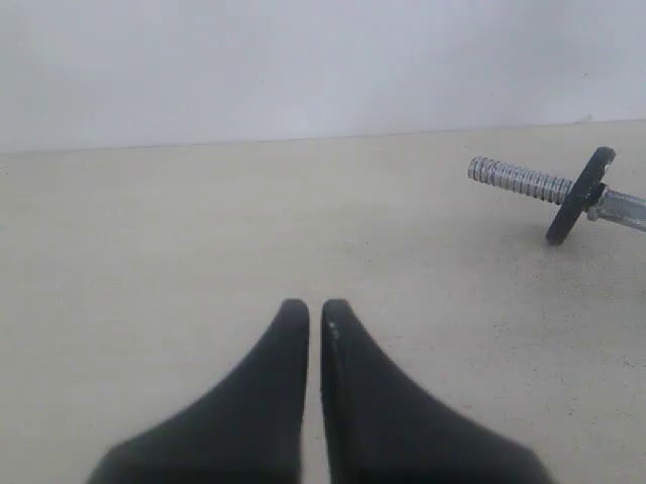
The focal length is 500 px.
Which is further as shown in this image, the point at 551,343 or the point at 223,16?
the point at 223,16

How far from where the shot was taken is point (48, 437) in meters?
0.278

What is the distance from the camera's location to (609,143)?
1.810 feet

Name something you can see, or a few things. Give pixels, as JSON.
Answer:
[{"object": "dumbbell bar", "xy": [517, 180]}]

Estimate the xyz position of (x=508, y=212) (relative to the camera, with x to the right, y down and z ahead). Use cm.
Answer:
(16.7, -0.6, 44.6)

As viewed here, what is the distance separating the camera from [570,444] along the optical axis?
0.259 metres

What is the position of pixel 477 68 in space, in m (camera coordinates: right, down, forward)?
(0.177, -0.171, 0.565)

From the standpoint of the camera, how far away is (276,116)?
1.979 ft

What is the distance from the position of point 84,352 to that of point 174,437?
307mm

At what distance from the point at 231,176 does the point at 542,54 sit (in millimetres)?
368

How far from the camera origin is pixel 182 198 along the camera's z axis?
0.502 metres

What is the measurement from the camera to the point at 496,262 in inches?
15.28

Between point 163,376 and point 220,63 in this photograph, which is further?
point 220,63

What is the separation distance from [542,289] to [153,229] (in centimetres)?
32.9

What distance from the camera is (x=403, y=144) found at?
58.2cm

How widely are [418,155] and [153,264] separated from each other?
0.305 meters

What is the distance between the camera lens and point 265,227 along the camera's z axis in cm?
44.7

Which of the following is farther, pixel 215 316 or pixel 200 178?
pixel 200 178
